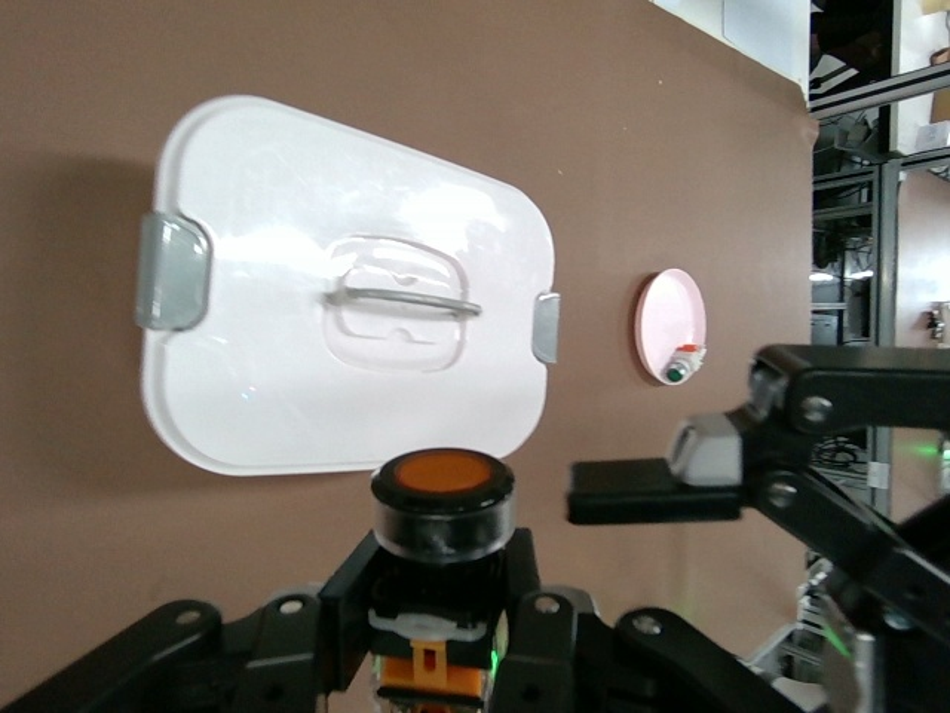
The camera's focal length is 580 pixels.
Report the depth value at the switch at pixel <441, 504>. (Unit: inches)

4.7 inches or so.

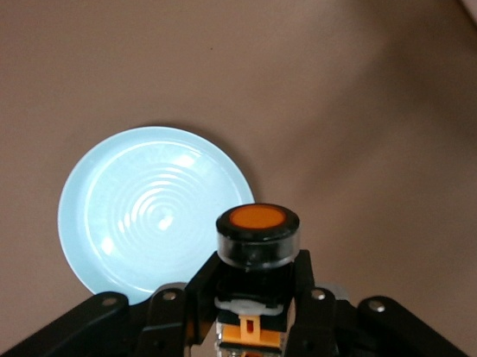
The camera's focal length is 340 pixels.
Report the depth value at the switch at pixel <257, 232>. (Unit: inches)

4.7 inches or so.

